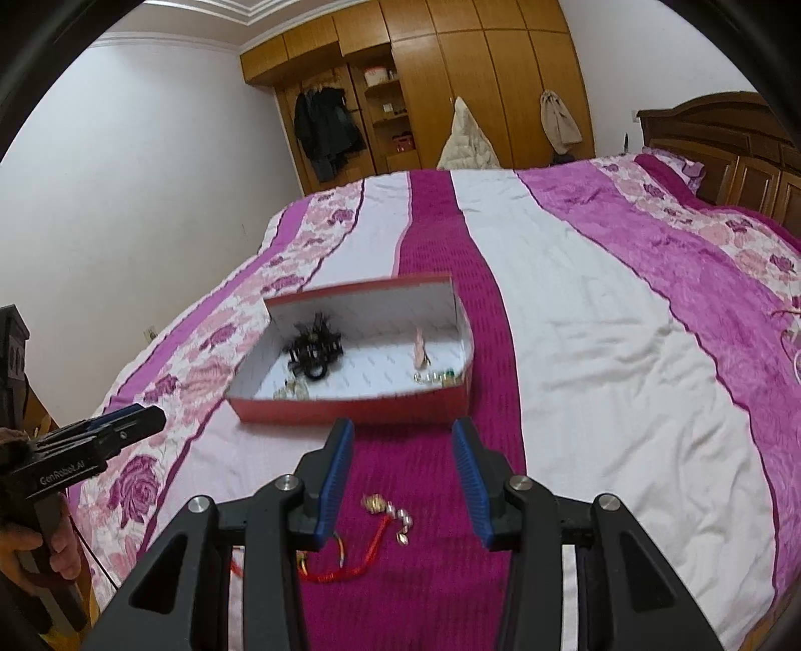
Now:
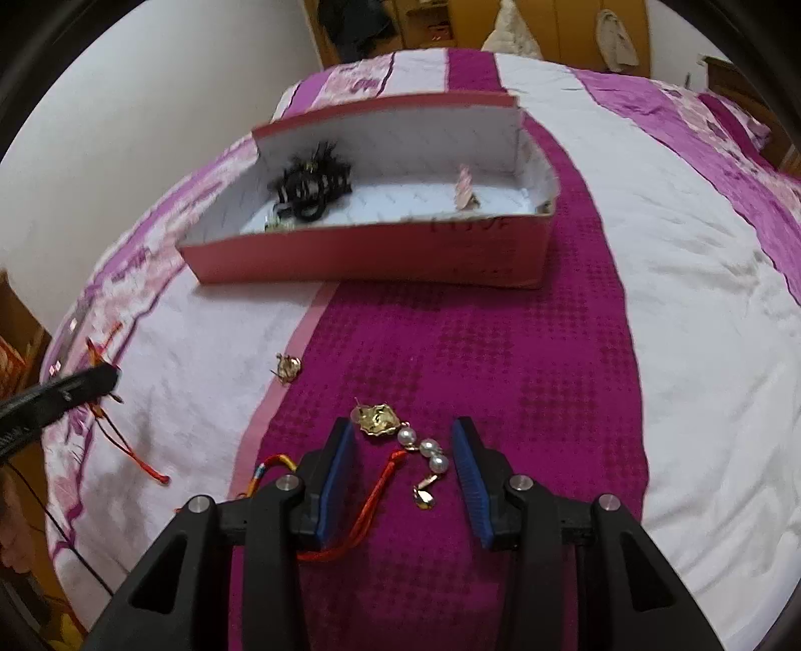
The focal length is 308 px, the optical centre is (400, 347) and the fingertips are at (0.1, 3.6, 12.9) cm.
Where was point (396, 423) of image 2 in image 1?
[384, 504]
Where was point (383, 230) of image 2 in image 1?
[368, 403]
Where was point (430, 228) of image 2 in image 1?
[395, 400]
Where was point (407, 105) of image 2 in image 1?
[377, 288]
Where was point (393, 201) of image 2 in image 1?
[372, 363]
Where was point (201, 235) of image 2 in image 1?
[239, 387]
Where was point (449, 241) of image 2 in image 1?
[407, 404]
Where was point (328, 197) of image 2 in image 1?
[327, 360]
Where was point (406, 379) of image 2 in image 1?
[388, 484]
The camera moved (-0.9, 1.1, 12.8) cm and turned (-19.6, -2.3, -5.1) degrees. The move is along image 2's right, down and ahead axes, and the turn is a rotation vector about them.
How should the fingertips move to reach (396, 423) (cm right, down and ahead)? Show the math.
In image 1: (384, 504)
Lens distortion: too large to triangulate
Estimated depth ≈ 12.9 cm
Right of the camera = (x - centre x) × depth / focal length = (396 - 400) × 12.9 / 308 = -0.2 cm
Down from the camera = (y - centre y) × depth / focal length = (423 - 347) × 12.9 / 308 = 3.2 cm
From the fingertips = (right, down, depth) - fingertips = (-0.2, 3.2, 12.9) - (0.1, 3.6, 12.9) = (-0.3, -0.4, 0.0) cm
Between the fingers? yes
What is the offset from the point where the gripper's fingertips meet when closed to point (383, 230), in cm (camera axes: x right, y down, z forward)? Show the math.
In image 1: (368, 403)
Lens distortion: too large to triangulate
Estimated depth ≈ 15.0 cm
Right of the camera ≈ -0.9 cm
Down from the camera ≈ -6.0 cm
From the fingertips = (right, down, depth) - fingertips = (-0.9, -6.0, 15.0) - (0.1, 3.6, 12.9) = (-1.0, -9.6, 2.1) cm
Between the fingers? no
